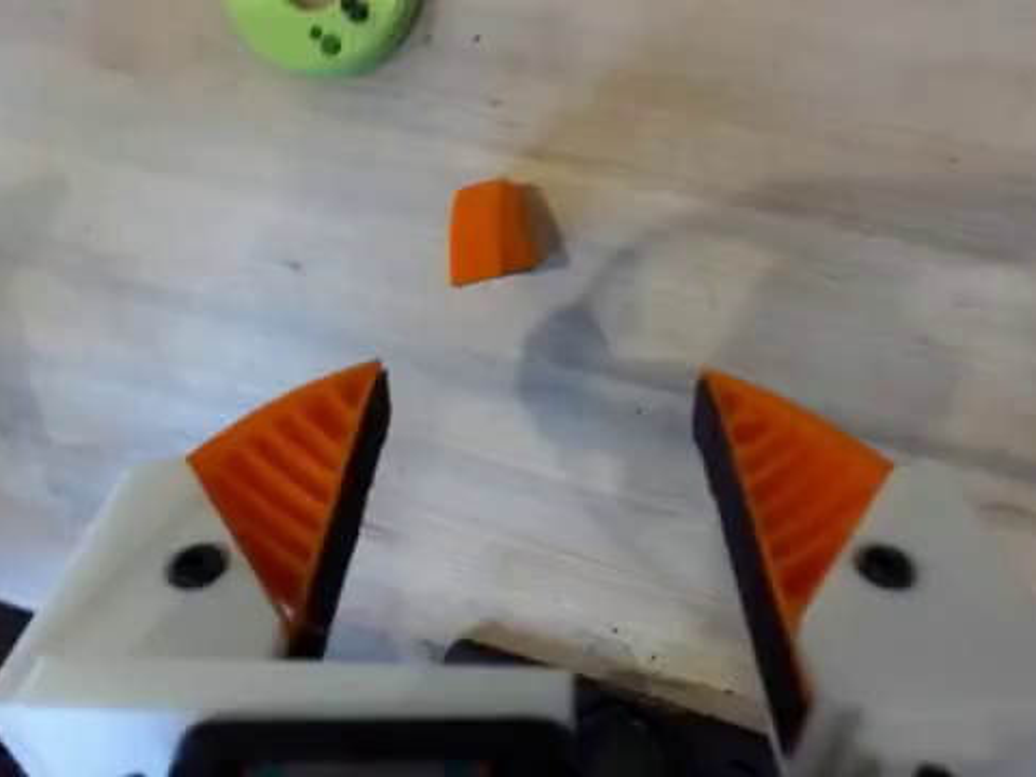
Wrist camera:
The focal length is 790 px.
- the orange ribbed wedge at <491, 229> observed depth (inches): 13.1
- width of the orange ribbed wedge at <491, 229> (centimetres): 3.5
